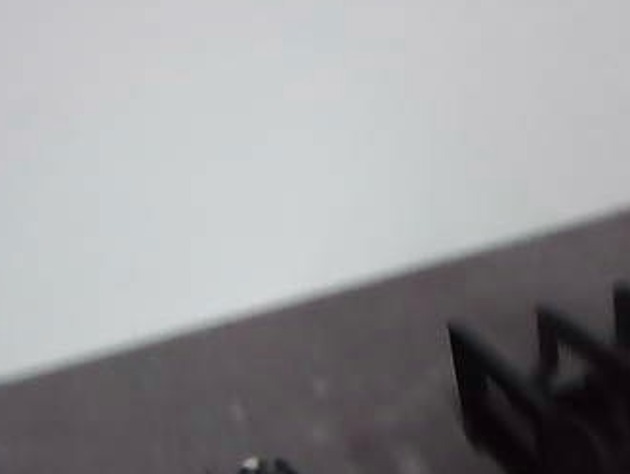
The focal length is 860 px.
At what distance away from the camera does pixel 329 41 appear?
0.77m

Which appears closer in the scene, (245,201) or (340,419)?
(340,419)

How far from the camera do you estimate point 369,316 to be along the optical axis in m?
0.75

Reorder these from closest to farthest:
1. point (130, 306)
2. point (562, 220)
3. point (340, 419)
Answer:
point (340, 419) → point (130, 306) → point (562, 220)

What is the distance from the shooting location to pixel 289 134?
781 mm

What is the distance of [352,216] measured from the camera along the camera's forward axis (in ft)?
2.67

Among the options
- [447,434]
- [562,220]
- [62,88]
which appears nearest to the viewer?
[447,434]

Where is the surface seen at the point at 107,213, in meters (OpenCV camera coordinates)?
(-0.183, -0.021, 0.761)

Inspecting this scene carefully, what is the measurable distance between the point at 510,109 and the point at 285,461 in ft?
1.41

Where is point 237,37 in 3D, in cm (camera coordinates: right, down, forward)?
(-6.6, -16.9, 75.2)

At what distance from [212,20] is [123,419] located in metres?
0.34

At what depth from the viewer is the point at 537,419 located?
409mm

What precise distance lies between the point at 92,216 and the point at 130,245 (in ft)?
0.14

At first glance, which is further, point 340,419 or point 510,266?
point 510,266

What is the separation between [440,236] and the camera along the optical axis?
84.4 cm

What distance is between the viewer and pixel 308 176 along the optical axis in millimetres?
795

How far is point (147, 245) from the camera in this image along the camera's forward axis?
30.54 inches

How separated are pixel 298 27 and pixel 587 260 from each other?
318mm

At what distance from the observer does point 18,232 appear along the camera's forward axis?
0.75m

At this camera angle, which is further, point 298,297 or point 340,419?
point 298,297

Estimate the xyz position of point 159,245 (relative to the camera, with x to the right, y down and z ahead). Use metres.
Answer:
(-0.141, 0.008, 0.778)

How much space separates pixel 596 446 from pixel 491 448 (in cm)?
7.2

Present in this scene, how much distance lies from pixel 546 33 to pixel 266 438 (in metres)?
0.46
